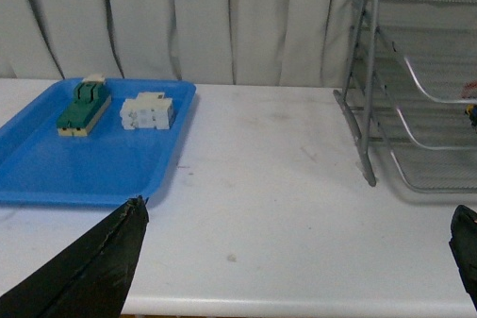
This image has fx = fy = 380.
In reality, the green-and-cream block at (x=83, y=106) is 5.4 centimetres wide.
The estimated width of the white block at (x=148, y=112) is 8.3 centimetres.
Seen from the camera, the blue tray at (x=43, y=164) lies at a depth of 54.6 centimetres.
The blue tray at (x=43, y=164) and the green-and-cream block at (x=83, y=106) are 12.2 centimetres apart.
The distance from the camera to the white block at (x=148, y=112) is 61.5 centimetres.
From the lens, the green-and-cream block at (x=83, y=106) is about 62.8 centimetres away.
